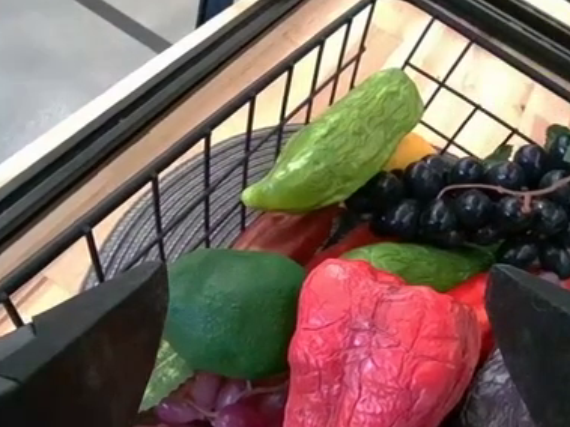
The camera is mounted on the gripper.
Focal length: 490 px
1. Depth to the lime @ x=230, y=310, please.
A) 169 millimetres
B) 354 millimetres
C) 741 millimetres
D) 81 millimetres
A
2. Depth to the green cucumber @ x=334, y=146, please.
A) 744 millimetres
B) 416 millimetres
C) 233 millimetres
C
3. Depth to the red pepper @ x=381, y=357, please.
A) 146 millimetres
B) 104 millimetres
A
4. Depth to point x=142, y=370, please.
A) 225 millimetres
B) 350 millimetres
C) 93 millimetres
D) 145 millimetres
C
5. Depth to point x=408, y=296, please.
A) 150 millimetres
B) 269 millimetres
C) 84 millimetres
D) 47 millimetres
A
